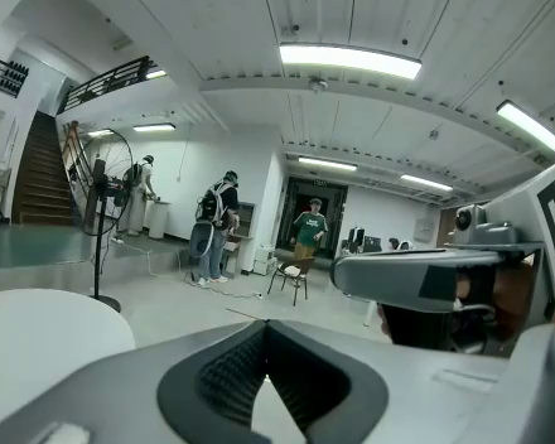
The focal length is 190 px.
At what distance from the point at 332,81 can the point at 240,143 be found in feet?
6.853

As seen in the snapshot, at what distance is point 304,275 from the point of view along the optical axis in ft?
8.733

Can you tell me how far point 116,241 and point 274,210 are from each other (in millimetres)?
3226

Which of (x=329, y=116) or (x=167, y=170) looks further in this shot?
(x=167, y=170)

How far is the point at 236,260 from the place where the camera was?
3108 mm

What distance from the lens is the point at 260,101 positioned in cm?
278.9

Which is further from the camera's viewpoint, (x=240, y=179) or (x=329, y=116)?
(x=240, y=179)

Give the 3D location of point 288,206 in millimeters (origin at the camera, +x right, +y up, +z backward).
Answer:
(293, 433, -5176)

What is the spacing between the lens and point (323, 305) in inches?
104.34

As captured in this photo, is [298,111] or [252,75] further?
[298,111]

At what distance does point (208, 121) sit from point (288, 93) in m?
1.986

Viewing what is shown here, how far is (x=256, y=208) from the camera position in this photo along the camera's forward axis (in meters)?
3.408

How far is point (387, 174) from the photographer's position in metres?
4.360

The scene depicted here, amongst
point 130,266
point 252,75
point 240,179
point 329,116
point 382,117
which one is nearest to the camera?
point 130,266

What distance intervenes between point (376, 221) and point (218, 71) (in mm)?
4725

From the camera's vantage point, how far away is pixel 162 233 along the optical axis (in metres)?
3.434

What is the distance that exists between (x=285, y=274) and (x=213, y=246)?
3.500 feet

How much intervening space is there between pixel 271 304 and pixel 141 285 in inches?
63.87

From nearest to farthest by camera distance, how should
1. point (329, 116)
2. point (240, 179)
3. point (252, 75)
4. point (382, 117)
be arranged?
point (252, 75) → point (382, 117) → point (329, 116) → point (240, 179)

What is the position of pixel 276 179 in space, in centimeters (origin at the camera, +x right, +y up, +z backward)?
(-1.1, 93.9, -416.5)

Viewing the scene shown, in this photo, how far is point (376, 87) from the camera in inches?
77.02

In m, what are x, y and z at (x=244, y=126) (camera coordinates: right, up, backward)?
(-0.659, 1.932, -3.596)

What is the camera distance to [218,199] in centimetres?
232.6
